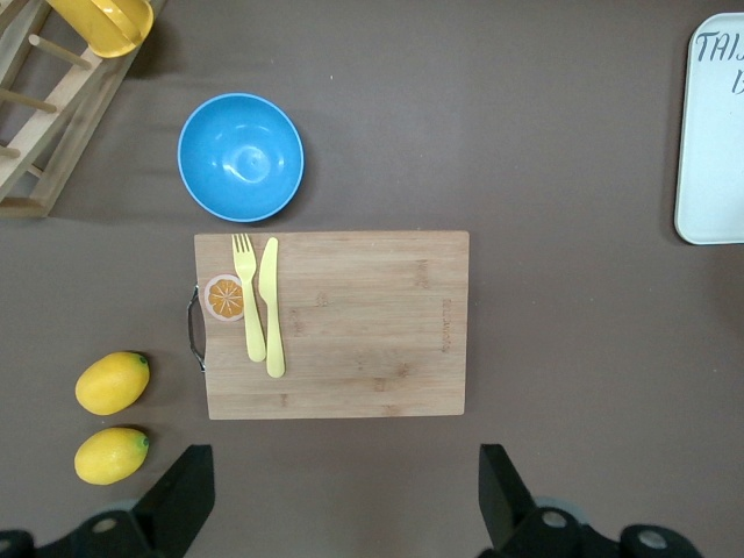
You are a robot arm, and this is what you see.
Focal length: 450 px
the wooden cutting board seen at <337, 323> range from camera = 0.557 m.
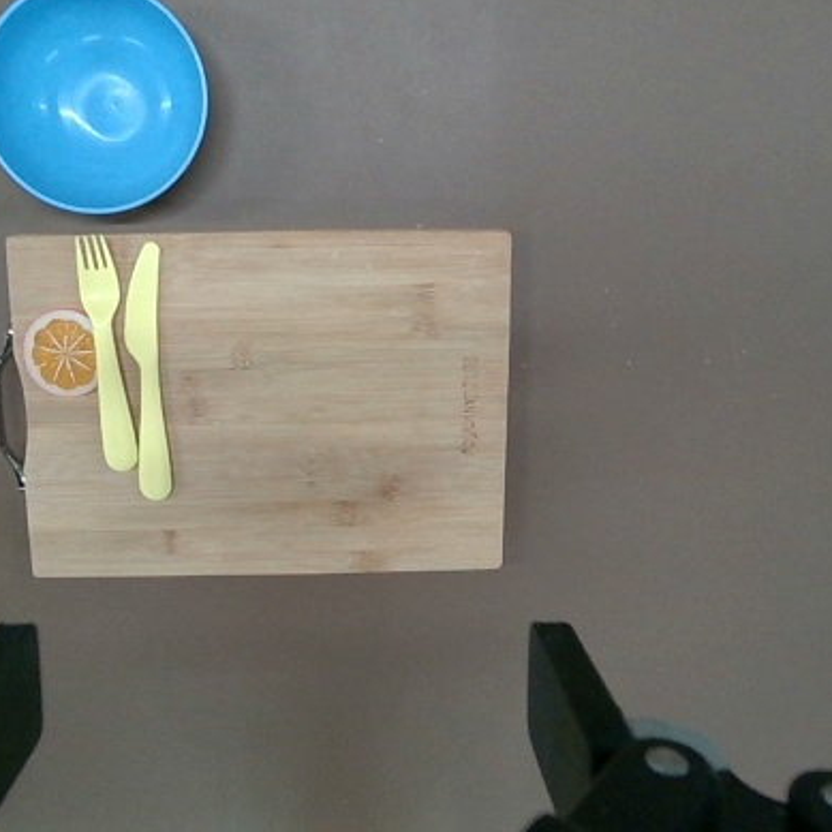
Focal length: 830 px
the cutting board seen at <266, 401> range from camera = 0.557 m.
